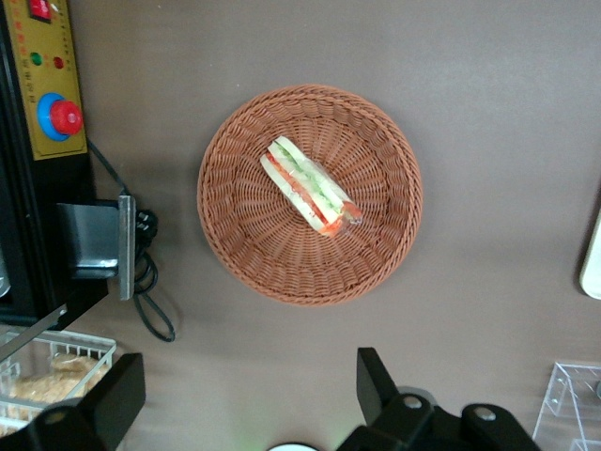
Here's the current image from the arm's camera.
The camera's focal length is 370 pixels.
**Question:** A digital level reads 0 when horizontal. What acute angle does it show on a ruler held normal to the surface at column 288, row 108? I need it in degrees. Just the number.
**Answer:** 31

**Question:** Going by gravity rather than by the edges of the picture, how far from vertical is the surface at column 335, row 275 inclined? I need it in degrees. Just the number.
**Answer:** 37

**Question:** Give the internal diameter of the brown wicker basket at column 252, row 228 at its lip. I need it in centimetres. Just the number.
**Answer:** 27

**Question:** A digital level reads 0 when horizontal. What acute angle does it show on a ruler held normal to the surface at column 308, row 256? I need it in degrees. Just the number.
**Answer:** 89

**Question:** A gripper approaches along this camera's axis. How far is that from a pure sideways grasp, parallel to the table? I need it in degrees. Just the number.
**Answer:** 72

